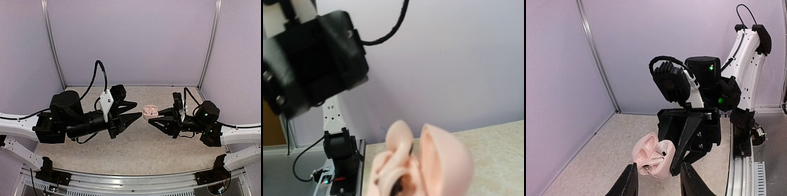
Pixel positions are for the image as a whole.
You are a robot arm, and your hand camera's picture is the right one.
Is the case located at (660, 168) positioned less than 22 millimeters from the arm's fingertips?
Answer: No.
